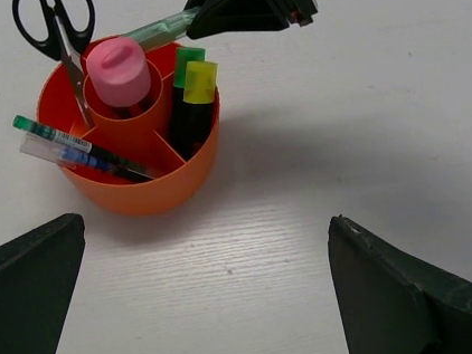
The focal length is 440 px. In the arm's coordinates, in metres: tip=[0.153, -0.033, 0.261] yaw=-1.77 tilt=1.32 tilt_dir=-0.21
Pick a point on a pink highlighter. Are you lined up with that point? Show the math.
Pink highlighter: at (118, 69)
Spot straight below the gripper: (201, 318)
Error right in the image: about -0.061 m
Error up in the image: about 0.145 m
Image right, in the arm's axes = (cos(yaw), sin(yaw)) = (cos(-1.77), sin(-1.77)) = (-0.198, -0.980)
Image up, in the arm's axes = (-sin(yaw), cos(yaw)) = (0.980, -0.198)
Move = error right * image right + error up * image up = -0.061 * (-0.198, -0.980) + 0.145 * (0.980, -0.198) = (0.154, 0.031) m
New position = tip + move = (0.153, -0.033) + (0.154, 0.031) = (0.307, -0.002) m
Length of the move = sqrt(0.154^2 + 0.031^2) = 0.157 m
Lined up (within 0.02 m)? 0.157 >= 0.02, so no
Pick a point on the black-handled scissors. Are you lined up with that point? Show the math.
Black-handled scissors: at (53, 47)
Spot straight below the gripper: (201, 318)
Error right in the image: about -0.129 m
Error up in the image: about 0.204 m
Image right, in the arm's axes = (cos(yaw), sin(yaw)) = (cos(-1.77), sin(-1.77)) = (-0.198, -0.980)
Image up, in the arm's axes = (-sin(yaw), cos(yaw)) = (0.980, -0.198)
Move = error right * image right + error up * image up = -0.129 * (-0.198, -0.980) + 0.204 * (0.980, -0.198) = (0.225, 0.086) m
New position = tip + move = (0.153, -0.033) + (0.225, 0.086) = (0.378, 0.053) m
Length of the move = sqrt(0.225^2 + 0.086^2) = 0.241 m
Lined up (within 0.02 m)? 0.241 >= 0.02, so no
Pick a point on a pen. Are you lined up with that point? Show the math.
Pen: at (22, 123)
Spot straight below the gripper: (201, 318)
Error right in the image: about -0.132 m
Error up in the image: about 0.119 m
Image right, in the arm's axes = (cos(yaw), sin(yaw)) = (cos(-1.77), sin(-1.77)) = (-0.198, -0.980)
Image up, in the arm's axes = (-sin(yaw), cos(yaw)) = (0.980, -0.198)
Move = error right * image right + error up * image up = -0.132 * (-0.198, -0.980) + 0.119 * (0.980, -0.198) = (0.143, 0.106) m
New position = tip + move = (0.153, -0.033) + (0.143, 0.106) = (0.296, 0.073) m
Length of the move = sqrt(0.143^2 + 0.106^2) = 0.178 m
Lined up (within 0.02 m)? 0.178 >= 0.02, so no
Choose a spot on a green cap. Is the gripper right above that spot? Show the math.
Green cap: at (185, 54)
Spot straight below the gripper: (201, 318)
Error right in the image: about -0.018 m
Error up in the image: about 0.190 m
Image right, in the arm's axes = (cos(yaw), sin(yaw)) = (cos(-1.77), sin(-1.77)) = (-0.198, -0.980)
Image up, in the arm's axes = (-sin(yaw), cos(yaw)) = (0.980, -0.198)
Move = error right * image right + error up * image up = -0.018 * (-0.198, -0.980) + 0.190 * (0.980, -0.198) = (0.190, -0.020) m
New position = tip + move = (0.153, -0.033) + (0.190, -0.020) = (0.343, -0.053) m
Length of the move = sqrt(0.190^2 + (-0.020)^2) = 0.191 m
Lined up (within 0.02 m)? 0.191 >= 0.02, so no
